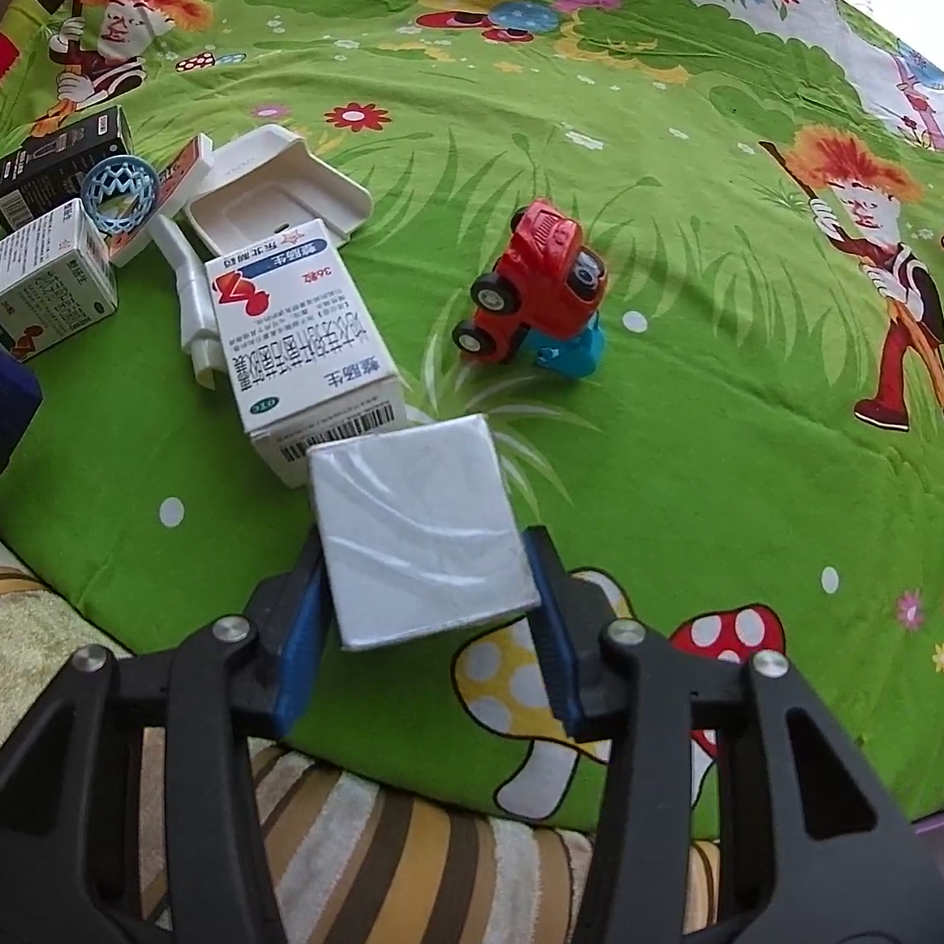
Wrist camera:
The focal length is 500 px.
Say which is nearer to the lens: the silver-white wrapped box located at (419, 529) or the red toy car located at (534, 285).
The silver-white wrapped box
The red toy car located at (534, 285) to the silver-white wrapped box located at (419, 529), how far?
3 in
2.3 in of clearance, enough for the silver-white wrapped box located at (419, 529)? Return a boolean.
True
